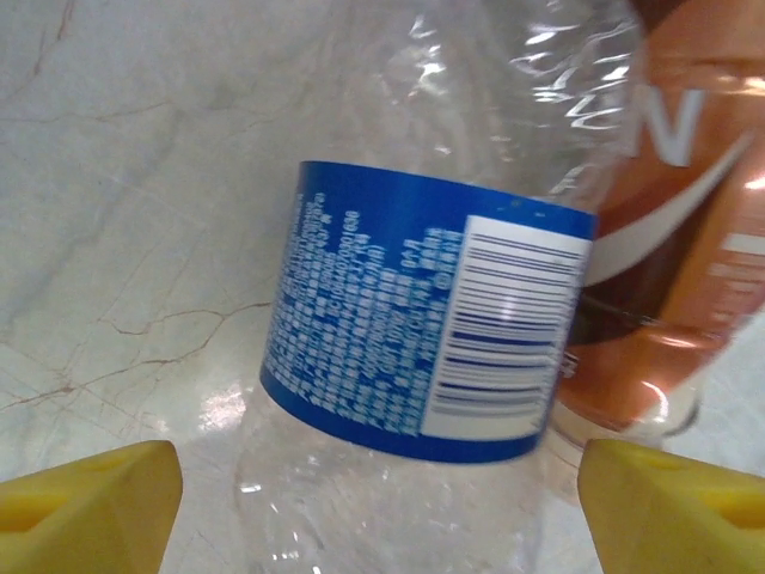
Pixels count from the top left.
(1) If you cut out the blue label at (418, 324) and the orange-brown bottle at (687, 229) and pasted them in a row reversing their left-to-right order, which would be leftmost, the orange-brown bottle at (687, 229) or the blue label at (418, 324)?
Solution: The orange-brown bottle
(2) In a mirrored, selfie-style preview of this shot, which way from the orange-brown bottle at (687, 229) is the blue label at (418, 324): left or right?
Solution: Right
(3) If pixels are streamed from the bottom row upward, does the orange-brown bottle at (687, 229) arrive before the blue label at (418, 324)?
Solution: No
